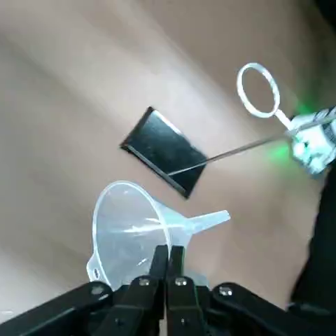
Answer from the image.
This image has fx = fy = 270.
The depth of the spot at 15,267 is 19.0 in.
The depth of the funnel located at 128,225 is 9.5 in.
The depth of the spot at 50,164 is 21.3 in.
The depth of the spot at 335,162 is 38.4 in.
